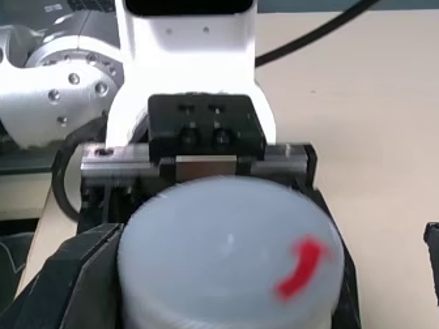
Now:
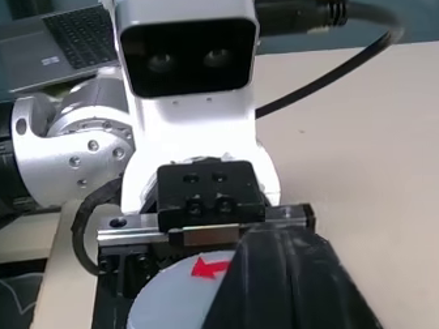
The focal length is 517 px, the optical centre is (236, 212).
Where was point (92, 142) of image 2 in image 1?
[73, 76]
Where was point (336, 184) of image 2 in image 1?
[336, 149]
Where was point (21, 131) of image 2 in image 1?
out of view
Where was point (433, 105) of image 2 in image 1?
out of view
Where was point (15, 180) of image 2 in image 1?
out of view
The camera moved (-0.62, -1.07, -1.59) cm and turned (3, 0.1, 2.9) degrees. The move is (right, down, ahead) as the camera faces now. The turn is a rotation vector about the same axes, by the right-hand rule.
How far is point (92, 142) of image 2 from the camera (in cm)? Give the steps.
Same point in image 1: (73, 76)
Lens distortion: small
With the camera's turn undone = (73, 76) rotated by (-3, -0.1, -2.9) degrees = (68, 113)
Parallax in y = 113 - 142 = -29 px
Pixels from centre = 113 - 212 = -99 px
Depth = (focal length * move down - pixels from centre * move ahead) / parallax = (517 * (-1.07) - (-99) * (-1.59)) / (-29) = (-553.19 - 157.41) / (-29) = -710.6 / (-29) = 24.5 cm
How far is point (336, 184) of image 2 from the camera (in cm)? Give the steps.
Same point in image 1: (336, 149)
Lens distortion: small
With the camera's turn undone = (336, 149) rotated by (-3, -0.1, -2.9) degrees = (332, 171)
Parallax in y = 171 - 184 = -13 px
Pixels from centre = 171 - 212 = -41 px
Depth = (focal length * move down - pixels from centre * move ahead) / parallax = (517 * (-1.07) - (-41) * (-1.59)) / (-13) = (-553.19 - 65.19) / (-13) = -618.38 / (-13) = 47.6 cm
